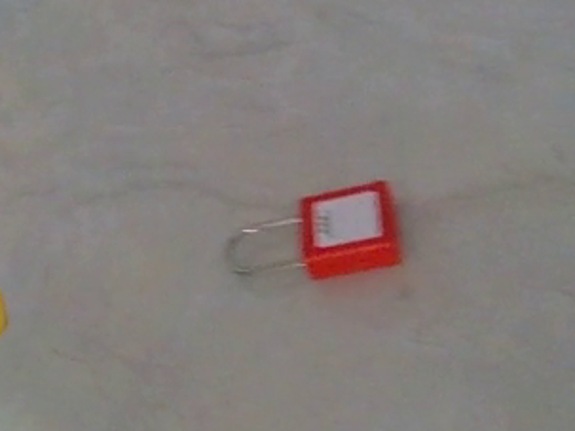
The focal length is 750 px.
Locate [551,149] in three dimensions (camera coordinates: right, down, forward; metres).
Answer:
(0.126, -0.031, 0.372)

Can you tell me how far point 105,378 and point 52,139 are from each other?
0.650 feet

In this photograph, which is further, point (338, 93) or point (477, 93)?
point (338, 93)

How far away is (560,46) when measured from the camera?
40.6 centimetres

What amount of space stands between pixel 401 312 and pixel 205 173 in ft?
0.50

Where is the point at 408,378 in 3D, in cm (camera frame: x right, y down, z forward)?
(5.3, 7.2, 32.6)

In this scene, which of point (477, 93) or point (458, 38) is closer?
point (477, 93)

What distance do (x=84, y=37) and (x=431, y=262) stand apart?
0.34m

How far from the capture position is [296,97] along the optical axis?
0.45 meters

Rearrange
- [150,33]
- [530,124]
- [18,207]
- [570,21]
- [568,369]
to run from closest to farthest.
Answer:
[568,369], [530,124], [570,21], [18,207], [150,33]

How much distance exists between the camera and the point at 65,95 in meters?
0.53

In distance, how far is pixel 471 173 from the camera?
378 millimetres

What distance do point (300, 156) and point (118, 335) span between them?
140mm

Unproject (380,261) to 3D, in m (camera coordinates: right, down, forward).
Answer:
(0.044, 0.022, 0.357)

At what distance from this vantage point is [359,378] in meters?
0.33

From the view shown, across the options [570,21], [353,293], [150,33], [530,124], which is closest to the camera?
[353,293]

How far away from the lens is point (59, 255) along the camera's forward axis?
439 mm

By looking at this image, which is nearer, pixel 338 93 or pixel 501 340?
pixel 501 340

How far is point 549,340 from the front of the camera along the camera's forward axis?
316 millimetres

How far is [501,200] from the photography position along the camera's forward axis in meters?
0.36

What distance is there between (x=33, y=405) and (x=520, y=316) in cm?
24.9

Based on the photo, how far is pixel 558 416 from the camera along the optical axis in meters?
0.30
